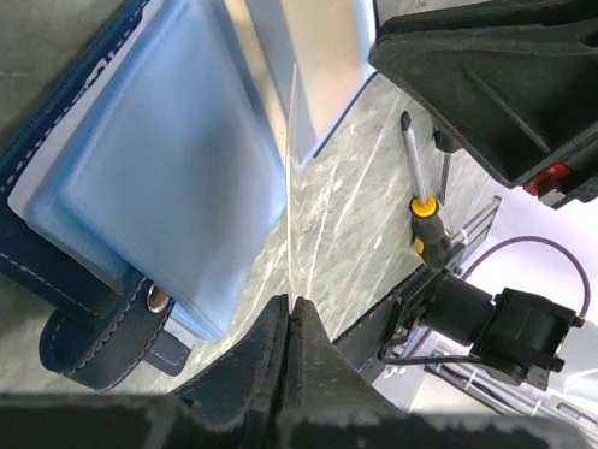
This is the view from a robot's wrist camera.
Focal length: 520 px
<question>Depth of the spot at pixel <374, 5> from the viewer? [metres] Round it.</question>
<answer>approximately 0.21 metres</answer>
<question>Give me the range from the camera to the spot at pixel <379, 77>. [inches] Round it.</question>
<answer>approximately 10 inches</answer>
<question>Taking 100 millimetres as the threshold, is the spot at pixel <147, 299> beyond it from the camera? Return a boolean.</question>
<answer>true</answer>
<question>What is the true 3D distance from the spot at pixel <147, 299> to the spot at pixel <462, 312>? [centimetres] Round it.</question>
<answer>approximately 43 centimetres</answer>
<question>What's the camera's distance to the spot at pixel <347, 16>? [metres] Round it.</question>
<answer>approximately 0.19 metres</answer>
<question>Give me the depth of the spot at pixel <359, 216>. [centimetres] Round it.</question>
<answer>approximately 30 centimetres</answer>
